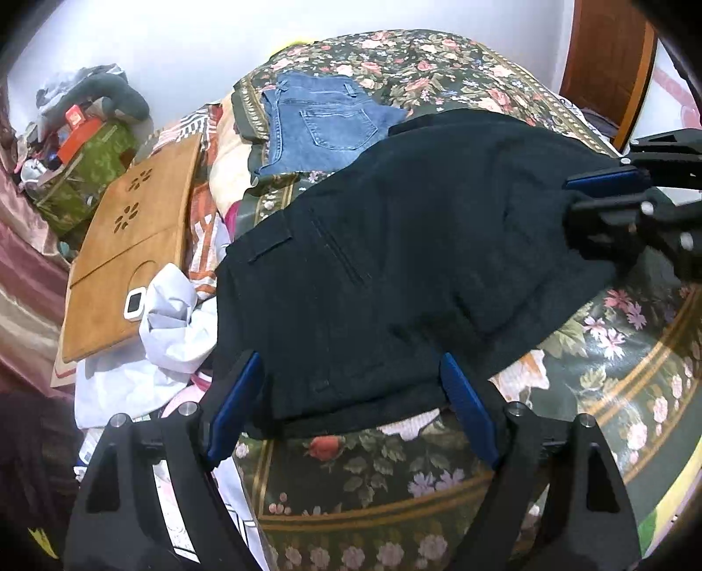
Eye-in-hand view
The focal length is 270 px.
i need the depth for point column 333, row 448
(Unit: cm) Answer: Roughly 12 centimetres.
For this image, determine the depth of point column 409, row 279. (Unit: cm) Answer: That's 15 centimetres.
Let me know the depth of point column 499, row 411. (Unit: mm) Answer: I'd say 68 millimetres.
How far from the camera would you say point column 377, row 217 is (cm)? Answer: Close to 19 centimetres.
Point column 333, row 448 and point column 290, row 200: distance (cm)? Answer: Around 26 centimetres, point to point.
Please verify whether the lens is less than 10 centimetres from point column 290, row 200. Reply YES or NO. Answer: NO
